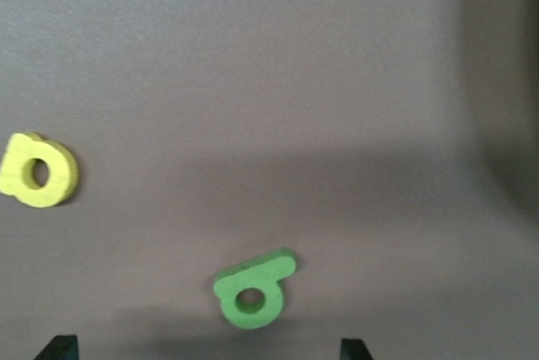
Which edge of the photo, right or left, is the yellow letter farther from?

right

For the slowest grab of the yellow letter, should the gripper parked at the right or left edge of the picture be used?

right

